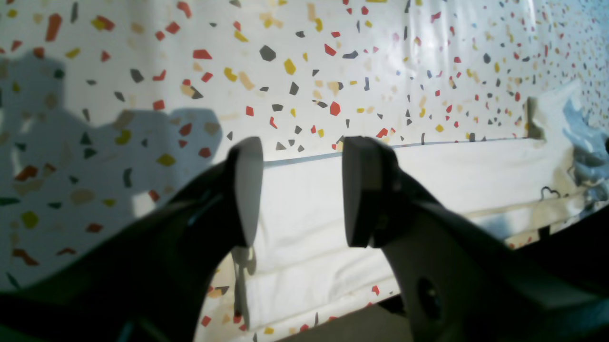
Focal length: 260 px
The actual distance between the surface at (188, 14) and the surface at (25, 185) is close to 18 centimeters.
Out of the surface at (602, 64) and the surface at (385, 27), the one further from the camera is the surface at (602, 64).
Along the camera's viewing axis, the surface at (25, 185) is 18 centimeters out.
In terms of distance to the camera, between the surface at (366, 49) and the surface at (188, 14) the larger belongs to the surface at (366, 49).
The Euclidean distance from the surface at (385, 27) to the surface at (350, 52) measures 6 centimeters.
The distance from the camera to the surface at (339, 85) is 27 centimeters.
